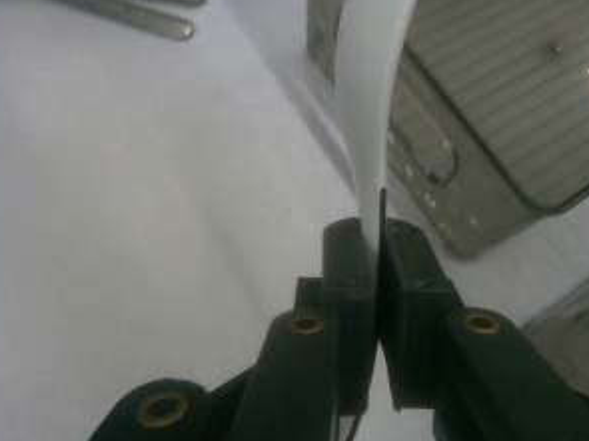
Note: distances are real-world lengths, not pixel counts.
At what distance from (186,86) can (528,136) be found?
0.187 m

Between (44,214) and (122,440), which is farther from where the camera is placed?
(44,214)

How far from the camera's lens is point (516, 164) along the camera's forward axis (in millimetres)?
221

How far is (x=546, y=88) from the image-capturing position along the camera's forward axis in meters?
0.235

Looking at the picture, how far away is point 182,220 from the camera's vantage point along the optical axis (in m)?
0.215

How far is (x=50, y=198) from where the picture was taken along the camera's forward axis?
0.219 meters

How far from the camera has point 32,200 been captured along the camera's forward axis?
0.218m

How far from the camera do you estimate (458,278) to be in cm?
20.4

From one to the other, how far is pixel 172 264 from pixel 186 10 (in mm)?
149

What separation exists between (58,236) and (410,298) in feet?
0.628

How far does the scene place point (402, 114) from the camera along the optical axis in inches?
7.11

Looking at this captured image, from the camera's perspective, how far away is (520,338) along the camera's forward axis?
0.204 ft

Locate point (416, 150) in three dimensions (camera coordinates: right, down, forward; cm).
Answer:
(5.3, -3.0, 18.5)

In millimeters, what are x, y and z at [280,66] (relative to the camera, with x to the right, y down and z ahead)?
(-7, -85, 243)

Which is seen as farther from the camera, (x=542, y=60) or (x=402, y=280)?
(x=542, y=60)

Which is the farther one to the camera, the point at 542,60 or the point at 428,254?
the point at 542,60

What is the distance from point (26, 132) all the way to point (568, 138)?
284 millimetres
